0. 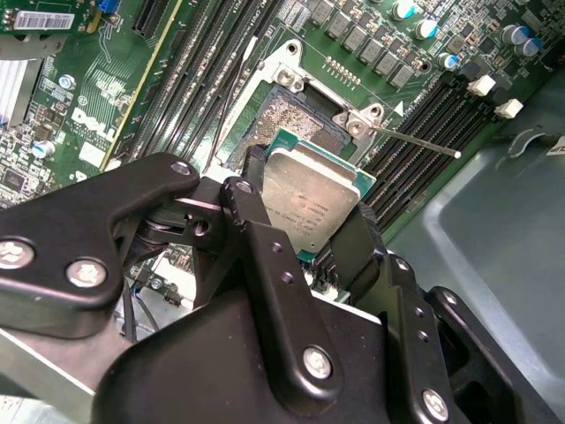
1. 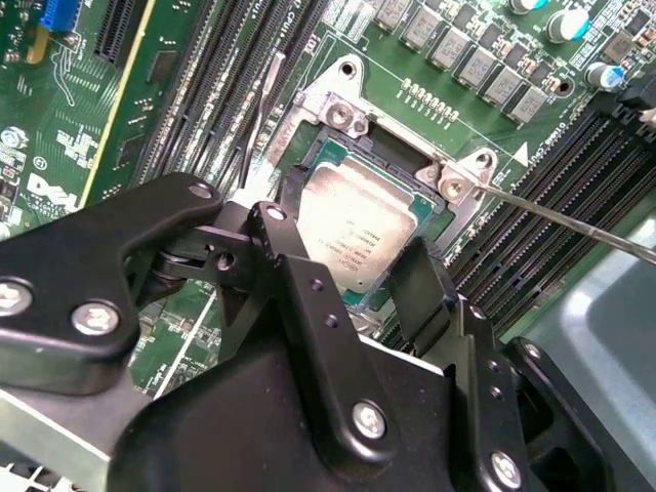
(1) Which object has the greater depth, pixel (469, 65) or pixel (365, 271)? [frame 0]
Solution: pixel (469, 65)
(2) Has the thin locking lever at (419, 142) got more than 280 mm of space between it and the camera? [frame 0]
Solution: no
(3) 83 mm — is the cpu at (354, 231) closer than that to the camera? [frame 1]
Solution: no
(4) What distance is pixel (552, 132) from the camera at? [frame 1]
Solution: around 135 mm
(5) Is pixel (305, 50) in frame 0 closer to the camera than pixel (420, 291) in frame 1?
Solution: no
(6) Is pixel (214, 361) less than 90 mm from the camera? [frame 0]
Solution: yes
